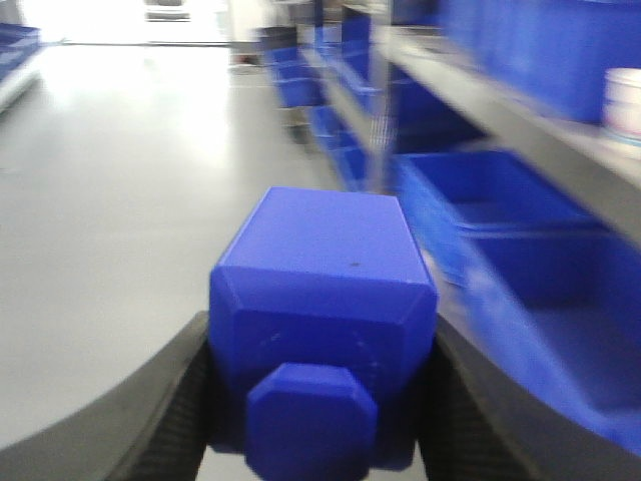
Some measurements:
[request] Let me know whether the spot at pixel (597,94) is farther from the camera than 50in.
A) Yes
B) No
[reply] B) No
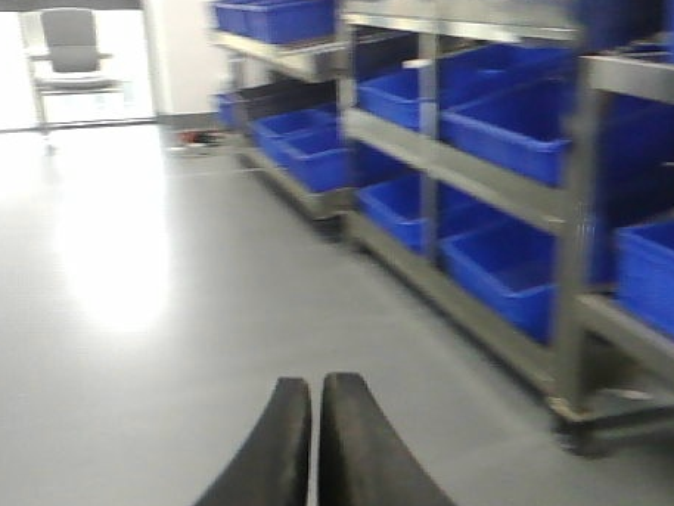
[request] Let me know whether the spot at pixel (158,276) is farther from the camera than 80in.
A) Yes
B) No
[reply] A) Yes
